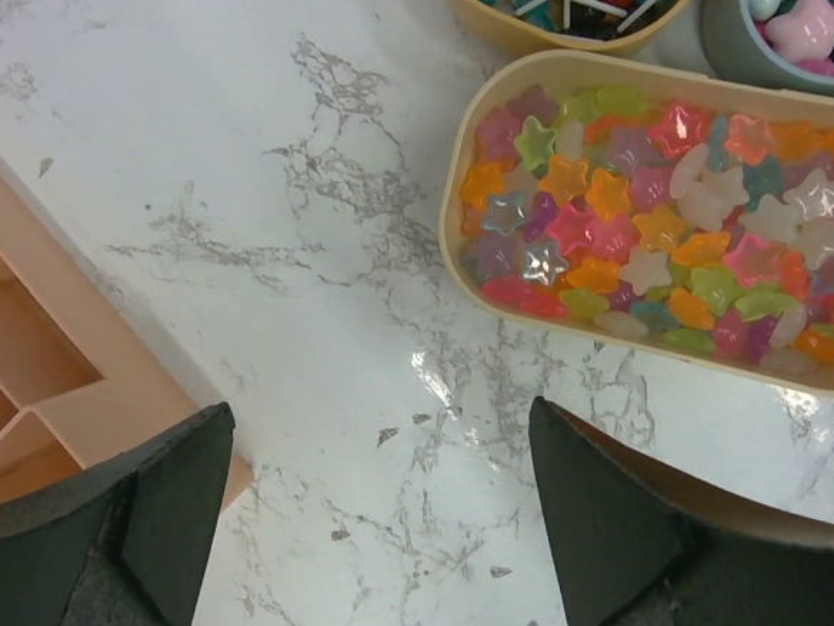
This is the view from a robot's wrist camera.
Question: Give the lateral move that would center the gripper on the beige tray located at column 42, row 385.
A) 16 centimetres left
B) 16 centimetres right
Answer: A) 16 centimetres left

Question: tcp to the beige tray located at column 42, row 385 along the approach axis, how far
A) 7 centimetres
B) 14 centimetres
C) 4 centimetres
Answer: A) 7 centimetres

